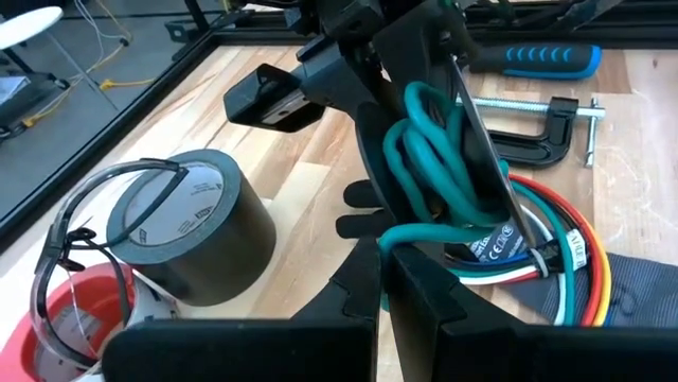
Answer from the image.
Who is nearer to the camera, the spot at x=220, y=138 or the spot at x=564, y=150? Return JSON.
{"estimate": "spot at x=564, y=150"}
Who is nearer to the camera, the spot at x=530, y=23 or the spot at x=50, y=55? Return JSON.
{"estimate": "spot at x=530, y=23"}
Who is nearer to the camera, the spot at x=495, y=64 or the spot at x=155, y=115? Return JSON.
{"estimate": "spot at x=495, y=64"}
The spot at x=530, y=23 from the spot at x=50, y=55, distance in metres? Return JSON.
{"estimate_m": 4.169}
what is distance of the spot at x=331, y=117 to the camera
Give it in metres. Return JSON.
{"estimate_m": 0.395}
